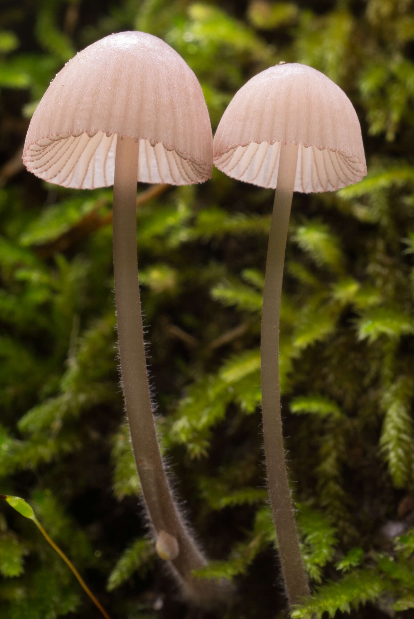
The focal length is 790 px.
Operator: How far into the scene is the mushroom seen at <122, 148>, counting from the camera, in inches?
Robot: Roughly 2.3in from the viewpoint.
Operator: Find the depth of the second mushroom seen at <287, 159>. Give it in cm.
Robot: Roughly 5.7cm.
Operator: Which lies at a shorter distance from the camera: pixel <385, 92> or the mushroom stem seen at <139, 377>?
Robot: The nearer one is the mushroom stem seen at <139, 377>.
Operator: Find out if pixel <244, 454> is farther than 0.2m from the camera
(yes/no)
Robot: no
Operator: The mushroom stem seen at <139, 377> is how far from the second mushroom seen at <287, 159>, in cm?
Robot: Roughly 1.9cm.
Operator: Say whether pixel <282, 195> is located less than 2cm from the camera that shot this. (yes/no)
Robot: no
